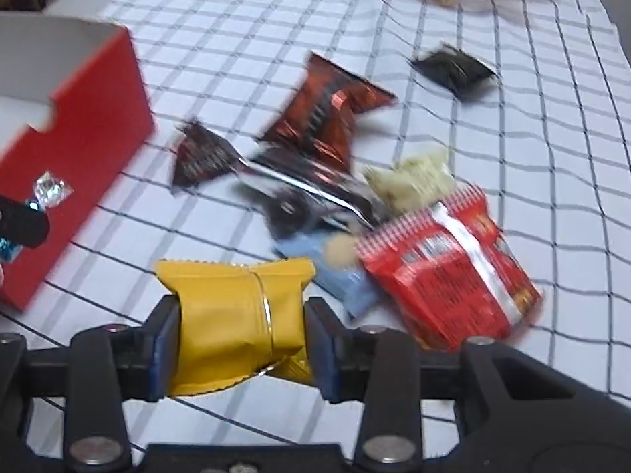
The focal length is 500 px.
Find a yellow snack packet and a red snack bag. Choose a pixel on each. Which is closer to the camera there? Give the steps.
Yellow snack packet: pixel (242, 316), depth ≈ 13.9 cm
Red snack bag: pixel (442, 259), depth ≈ 28.9 cm
Comparison: 13.9 < 28.9
Answer: yellow snack packet
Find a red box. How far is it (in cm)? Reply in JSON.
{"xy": [8, 96], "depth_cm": 50.8}
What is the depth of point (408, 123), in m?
0.43
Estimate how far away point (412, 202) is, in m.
0.32
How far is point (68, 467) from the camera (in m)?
0.05
